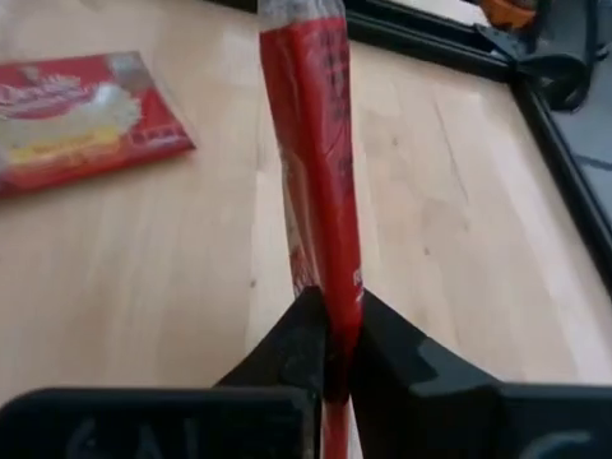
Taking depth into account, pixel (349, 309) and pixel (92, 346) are 162 millimeters apart.
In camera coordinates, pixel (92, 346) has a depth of 196 millimeters.
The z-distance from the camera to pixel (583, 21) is 2705 millimeters.
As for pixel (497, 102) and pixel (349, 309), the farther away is pixel (497, 102).
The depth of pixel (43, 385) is 180 millimeters.
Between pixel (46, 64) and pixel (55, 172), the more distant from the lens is pixel (46, 64).
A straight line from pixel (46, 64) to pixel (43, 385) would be 206 millimeters long.
